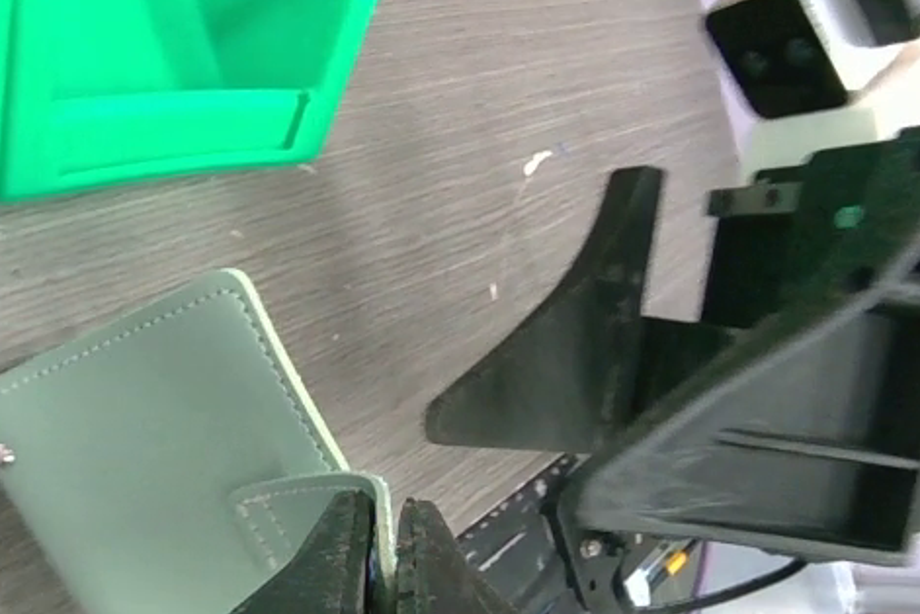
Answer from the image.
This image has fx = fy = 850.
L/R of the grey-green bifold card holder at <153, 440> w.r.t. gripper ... Left.
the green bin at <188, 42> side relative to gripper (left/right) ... Left.
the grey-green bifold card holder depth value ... 7.0 in.
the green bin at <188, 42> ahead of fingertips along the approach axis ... 8.7 in.
